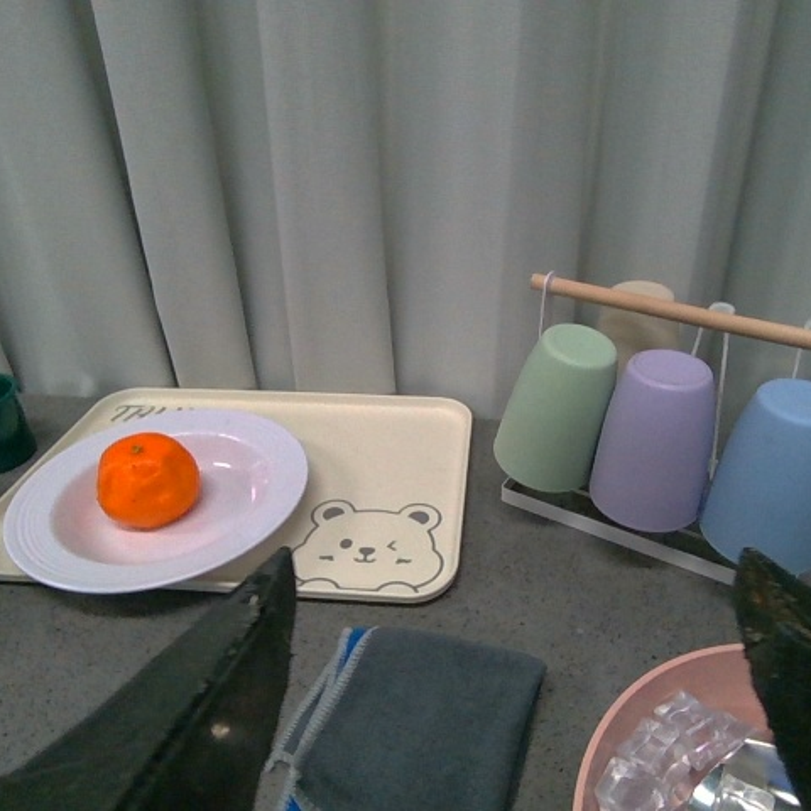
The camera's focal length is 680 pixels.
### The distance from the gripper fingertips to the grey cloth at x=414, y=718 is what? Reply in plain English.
Close to 31.1 cm.

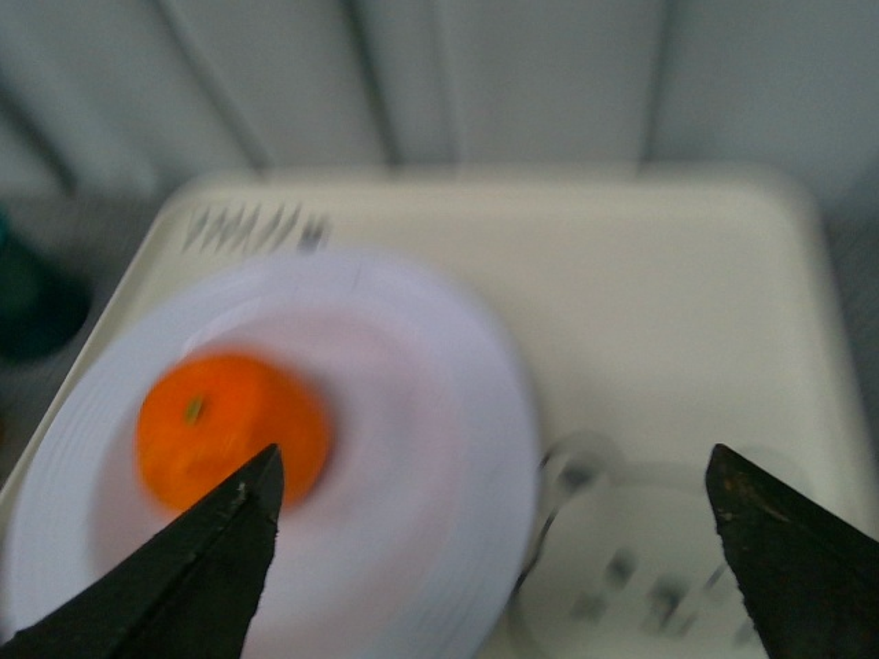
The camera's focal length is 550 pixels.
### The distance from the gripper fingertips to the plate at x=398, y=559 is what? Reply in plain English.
Close to 14.5 cm.

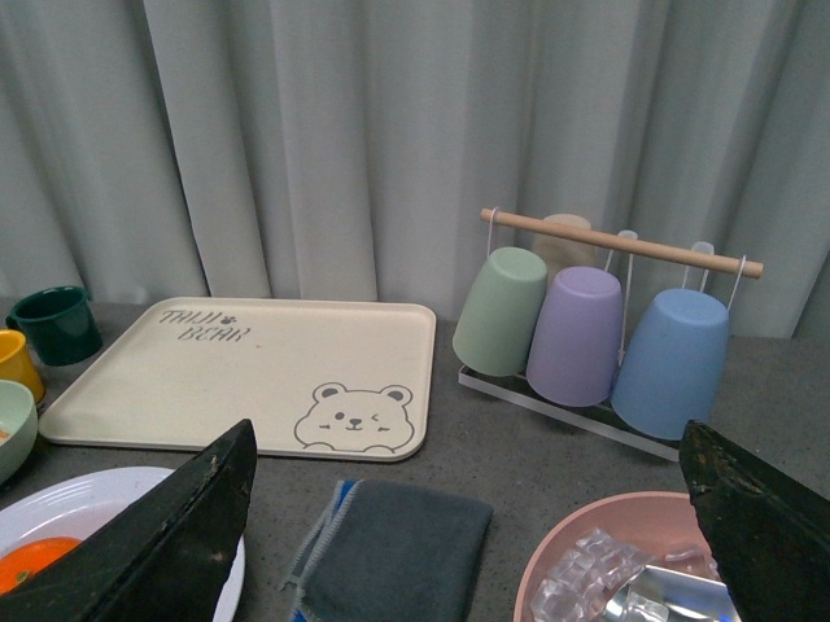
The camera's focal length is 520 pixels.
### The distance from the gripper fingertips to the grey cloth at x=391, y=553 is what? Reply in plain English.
Close to 30.9 cm.

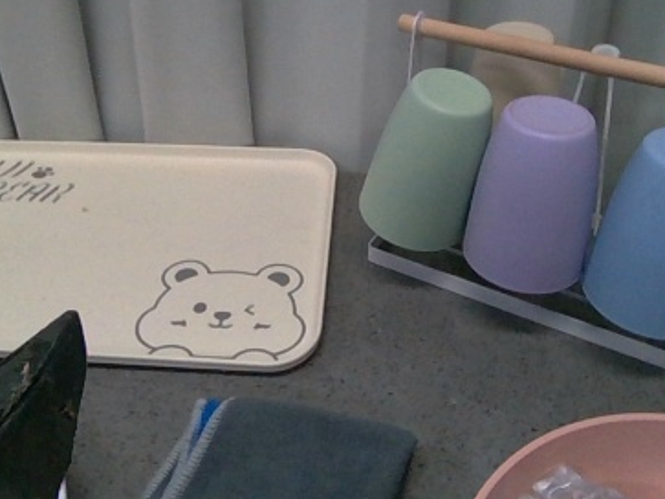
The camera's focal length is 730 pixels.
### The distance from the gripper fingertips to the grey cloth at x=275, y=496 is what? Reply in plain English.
Close to 31.0 cm.

